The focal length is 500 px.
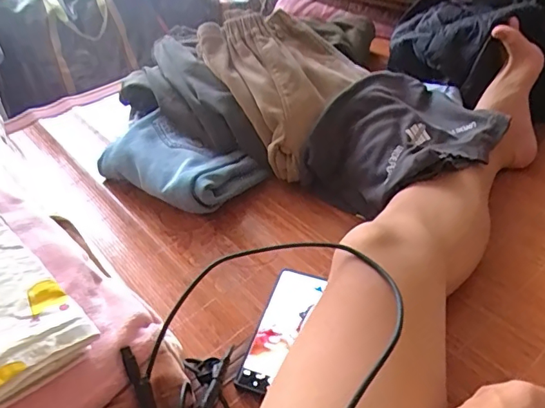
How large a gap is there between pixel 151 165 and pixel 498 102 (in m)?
0.57

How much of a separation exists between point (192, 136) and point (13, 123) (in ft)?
1.45

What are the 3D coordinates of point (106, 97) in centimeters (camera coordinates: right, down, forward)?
(-37.9, -24.4, 113.8)

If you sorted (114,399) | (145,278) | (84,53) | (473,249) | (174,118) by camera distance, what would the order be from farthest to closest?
1. (84,53)
2. (174,118)
3. (145,278)
4. (473,249)
5. (114,399)

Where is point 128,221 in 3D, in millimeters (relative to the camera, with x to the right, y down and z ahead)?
(-215, 26, 743)

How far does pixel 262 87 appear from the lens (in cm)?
77.6

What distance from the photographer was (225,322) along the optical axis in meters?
0.60

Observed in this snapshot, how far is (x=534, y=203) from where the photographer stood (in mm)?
731

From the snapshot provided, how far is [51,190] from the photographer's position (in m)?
0.83

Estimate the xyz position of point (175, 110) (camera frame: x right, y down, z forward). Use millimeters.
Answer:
(-169, -164, 871)

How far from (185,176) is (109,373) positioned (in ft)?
1.06

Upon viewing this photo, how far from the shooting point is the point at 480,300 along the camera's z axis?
595mm

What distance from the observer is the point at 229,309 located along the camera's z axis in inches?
24.19

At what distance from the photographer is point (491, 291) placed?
1.993ft

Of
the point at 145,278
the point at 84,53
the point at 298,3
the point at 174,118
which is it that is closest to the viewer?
the point at 145,278

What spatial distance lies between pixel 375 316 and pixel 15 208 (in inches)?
17.68

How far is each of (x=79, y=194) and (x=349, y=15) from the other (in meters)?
0.79

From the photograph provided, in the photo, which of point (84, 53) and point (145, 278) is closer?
point (145, 278)

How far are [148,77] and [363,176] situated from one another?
1.438ft

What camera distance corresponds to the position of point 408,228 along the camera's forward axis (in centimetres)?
53.6

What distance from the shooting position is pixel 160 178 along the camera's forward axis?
30.38 inches

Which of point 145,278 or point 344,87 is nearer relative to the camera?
point 145,278

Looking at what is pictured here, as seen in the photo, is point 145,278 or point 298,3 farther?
point 298,3
